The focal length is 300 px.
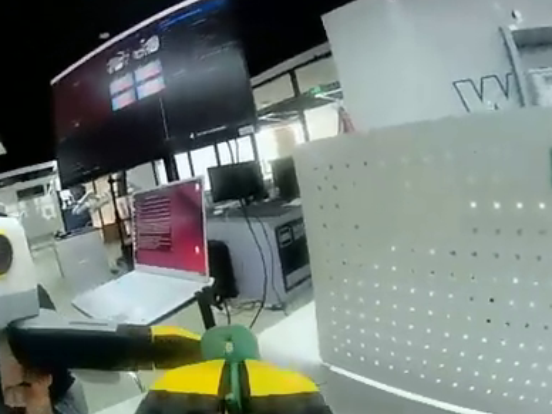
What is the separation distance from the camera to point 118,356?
0.144 m

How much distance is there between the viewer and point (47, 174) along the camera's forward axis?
4.593 m

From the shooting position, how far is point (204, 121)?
0.585 meters

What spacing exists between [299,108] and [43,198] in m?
5.001

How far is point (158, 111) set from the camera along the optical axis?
602 mm

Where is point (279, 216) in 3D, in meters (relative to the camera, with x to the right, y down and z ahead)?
(0.031, 0.082, 2.499)

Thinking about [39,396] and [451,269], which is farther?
[451,269]

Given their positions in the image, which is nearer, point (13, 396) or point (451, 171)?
point (13, 396)

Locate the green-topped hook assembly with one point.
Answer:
(229, 356)

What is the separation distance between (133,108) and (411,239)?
624mm

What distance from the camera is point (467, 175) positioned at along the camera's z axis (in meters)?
0.262

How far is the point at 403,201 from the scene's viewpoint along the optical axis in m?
0.323

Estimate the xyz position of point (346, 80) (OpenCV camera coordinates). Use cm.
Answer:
(71.8, -122.8, 271.4)

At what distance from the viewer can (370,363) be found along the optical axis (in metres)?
0.394

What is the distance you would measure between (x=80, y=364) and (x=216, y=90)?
54.6cm

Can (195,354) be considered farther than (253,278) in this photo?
No

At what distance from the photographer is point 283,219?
2.527 meters

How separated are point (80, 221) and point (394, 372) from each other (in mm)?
4984
